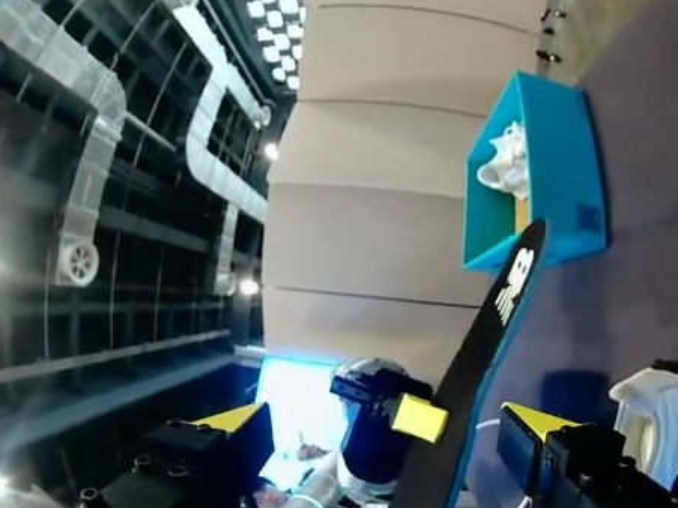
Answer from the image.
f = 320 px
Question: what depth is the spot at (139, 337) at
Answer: 4.03 meters

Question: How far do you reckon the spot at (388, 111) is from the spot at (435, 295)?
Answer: 1.34 meters

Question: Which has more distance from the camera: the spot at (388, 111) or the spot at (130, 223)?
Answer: the spot at (130, 223)

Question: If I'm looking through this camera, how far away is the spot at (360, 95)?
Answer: 2.14 meters

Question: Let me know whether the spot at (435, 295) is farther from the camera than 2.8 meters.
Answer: nope

